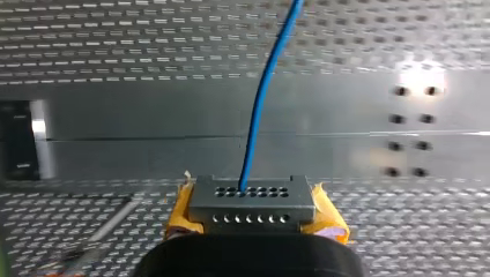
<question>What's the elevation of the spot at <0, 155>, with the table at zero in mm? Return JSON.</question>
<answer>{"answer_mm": 0}</answer>
